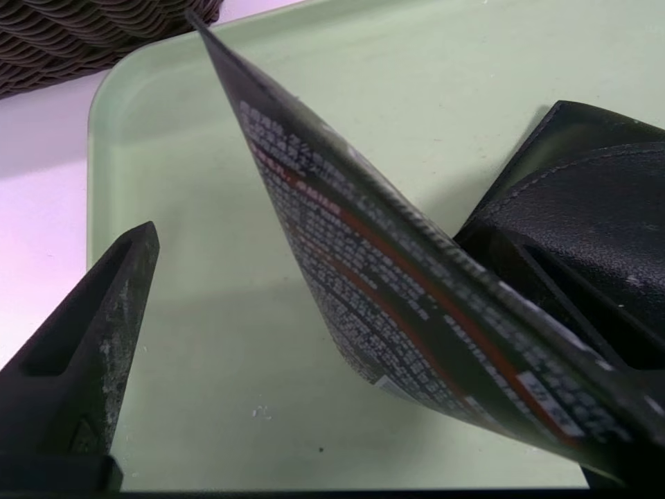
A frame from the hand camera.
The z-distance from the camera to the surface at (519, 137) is 7 in.
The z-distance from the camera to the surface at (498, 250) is 5 in.
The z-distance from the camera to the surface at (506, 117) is 7 in.
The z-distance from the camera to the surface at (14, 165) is 8 in.
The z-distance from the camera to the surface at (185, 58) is 8 in.
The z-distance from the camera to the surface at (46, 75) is 8 in.
